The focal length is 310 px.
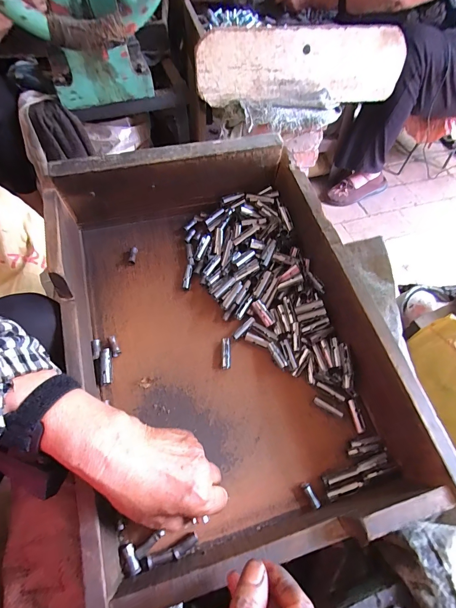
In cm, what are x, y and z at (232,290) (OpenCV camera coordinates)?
(0.6, -1.7, 41.0)

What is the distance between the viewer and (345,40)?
0.706 m

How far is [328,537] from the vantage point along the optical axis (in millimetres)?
276

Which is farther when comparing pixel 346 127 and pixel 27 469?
pixel 346 127

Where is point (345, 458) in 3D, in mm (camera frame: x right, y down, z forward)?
(132, 174, 353)

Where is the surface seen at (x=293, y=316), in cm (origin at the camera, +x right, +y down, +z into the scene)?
(8.5, 1.6, 40.3)

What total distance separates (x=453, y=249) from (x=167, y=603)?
1208 mm

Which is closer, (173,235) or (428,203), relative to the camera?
(173,235)

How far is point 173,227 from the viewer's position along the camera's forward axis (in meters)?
0.480

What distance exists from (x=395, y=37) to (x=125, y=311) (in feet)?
2.820

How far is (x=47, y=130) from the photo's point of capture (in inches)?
28.41

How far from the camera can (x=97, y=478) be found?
249mm

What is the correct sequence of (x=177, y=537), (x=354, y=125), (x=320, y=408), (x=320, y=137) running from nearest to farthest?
(x=177, y=537), (x=320, y=408), (x=320, y=137), (x=354, y=125)

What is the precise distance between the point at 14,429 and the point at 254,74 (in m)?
0.832

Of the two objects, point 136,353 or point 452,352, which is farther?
point 452,352

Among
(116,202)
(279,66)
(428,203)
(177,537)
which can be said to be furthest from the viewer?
(428,203)

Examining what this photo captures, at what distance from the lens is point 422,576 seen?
10.76 inches

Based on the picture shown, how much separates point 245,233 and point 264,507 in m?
0.331

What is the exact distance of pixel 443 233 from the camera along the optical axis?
108.6 cm

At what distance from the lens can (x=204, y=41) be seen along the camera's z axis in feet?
2.204

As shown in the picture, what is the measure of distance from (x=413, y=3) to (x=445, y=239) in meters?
0.677

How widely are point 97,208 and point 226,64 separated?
1.684ft

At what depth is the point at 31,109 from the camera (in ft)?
2.190
